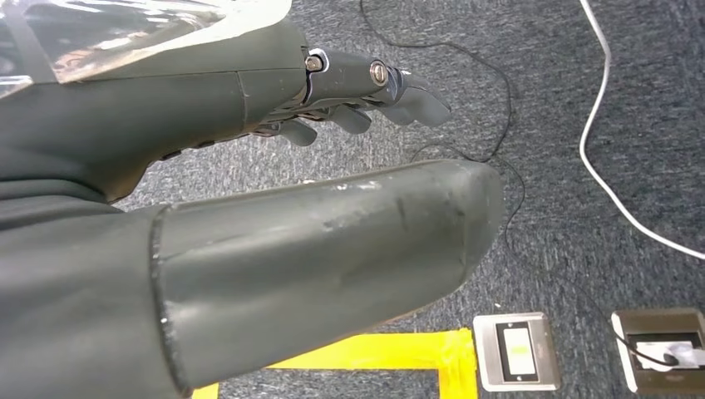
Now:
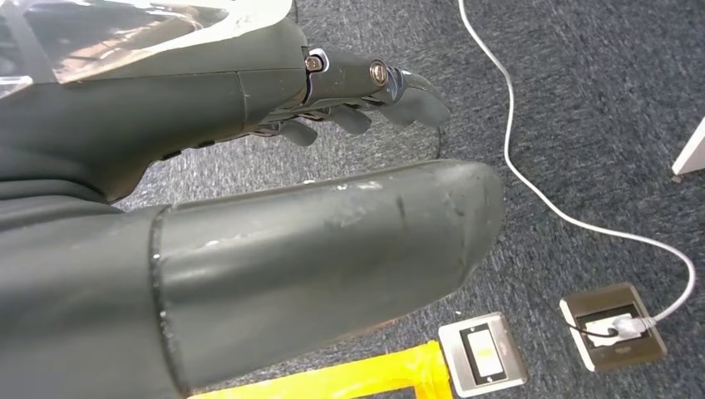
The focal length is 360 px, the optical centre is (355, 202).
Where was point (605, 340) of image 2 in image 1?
[657, 365]
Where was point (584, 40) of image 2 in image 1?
[703, 25]
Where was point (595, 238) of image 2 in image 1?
[667, 254]
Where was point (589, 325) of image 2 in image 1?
[640, 345]
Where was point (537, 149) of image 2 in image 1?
[619, 145]
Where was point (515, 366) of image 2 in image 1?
[549, 371]
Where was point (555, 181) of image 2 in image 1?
[633, 185]
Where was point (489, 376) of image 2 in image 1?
[519, 376]
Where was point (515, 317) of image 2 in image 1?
[558, 322]
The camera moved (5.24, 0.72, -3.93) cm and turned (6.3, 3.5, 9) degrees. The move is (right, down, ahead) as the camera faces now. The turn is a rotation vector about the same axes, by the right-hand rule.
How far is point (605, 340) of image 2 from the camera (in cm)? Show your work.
Same point in image 1: (657, 365)
Lens distortion: small
With the camera's turn undone = (657, 365) rotated by (-6.3, -3.5, -9) degrees = (659, 356)
Parallax in x = 659 - 605 = 54 px
Pixels from centre = 659 - 355 = 304 px
Depth = (focal length · move right - pixels from centre · move ahead) / parallax = (360 · 5.24 - 304 · (-3.93)) / 54 = (1886.4 - (-1194.72)) / 54 = 3081.12 / 54 = 57.1 cm
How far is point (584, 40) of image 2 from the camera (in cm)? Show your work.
Same point in image 1: (703, 25)
Lens distortion: small
With the camera's turn undone = (703, 25) rotated by (-6.3, -3.5, -9) degrees = (622, 35)
Parallax in x = 622 - 584 = 38 px
Pixels from centre = 622 - 355 = 267 px
Depth = (focal length · move right - pixels from centre · move ahead) / parallax = (360 · 5.24 - 267 · (-3.93)) / 38 = (1886.4 - (-1049.31)) / 38 = 2935.71 / 38 = 77.3 cm
